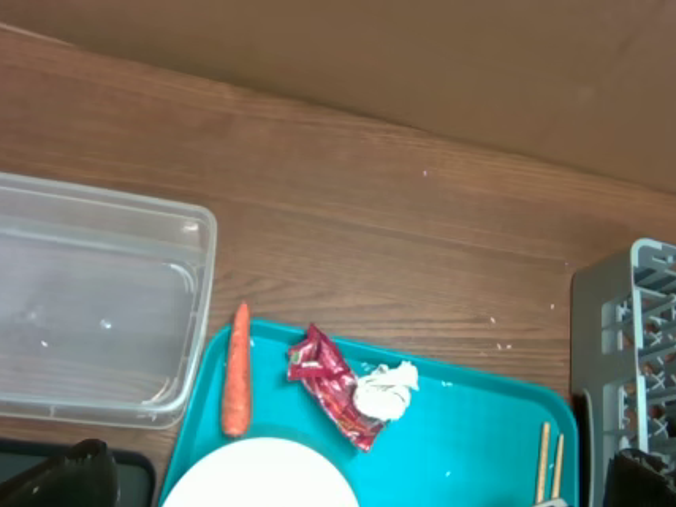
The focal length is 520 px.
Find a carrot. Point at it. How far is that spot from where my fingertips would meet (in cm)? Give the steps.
Where the fingertips would meet: pixel (357, 469), depth: about 9.5 cm
Carrot: pixel (236, 409), depth: about 47.9 cm
Ahead = object depth - fingertip depth = 47.9 - 9.5 = 38.4 cm
Right of the fingertips: about -11.7 cm
Down from the fingertips: about 8.0 cm
Straight-line distance = sqrt(ahead^2 + right^2 + down^2) = sqrt(38.4^2 + (-11.7)^2 + 8.0^2) = 40.9 cm
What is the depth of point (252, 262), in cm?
56.9
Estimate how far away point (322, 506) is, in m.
0.48
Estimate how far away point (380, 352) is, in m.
0.55
